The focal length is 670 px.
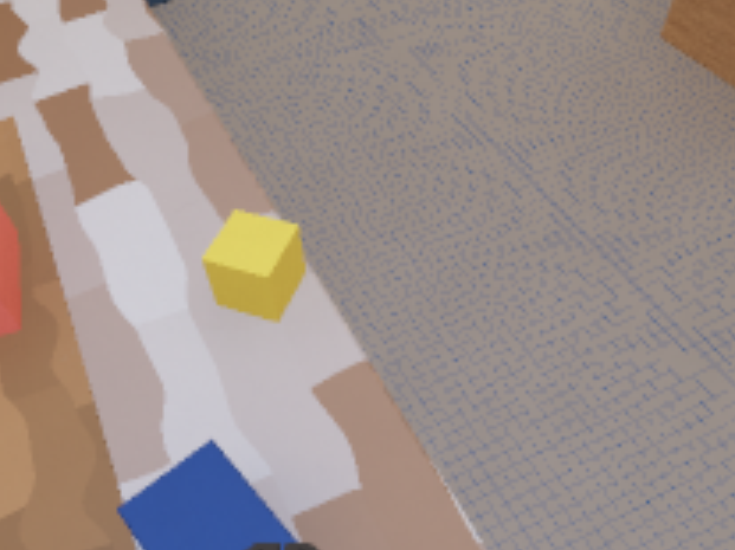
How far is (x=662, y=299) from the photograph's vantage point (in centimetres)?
138.9

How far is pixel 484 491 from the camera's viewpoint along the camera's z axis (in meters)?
1.126

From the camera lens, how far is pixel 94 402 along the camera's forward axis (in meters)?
0.261

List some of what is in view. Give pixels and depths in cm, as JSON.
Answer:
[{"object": "cube", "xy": [257, 264], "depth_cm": 26.8}]

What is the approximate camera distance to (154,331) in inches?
11.22

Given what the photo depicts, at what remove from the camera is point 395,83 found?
6.250 feet

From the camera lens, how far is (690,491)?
1.121 metres

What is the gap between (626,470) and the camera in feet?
3.766
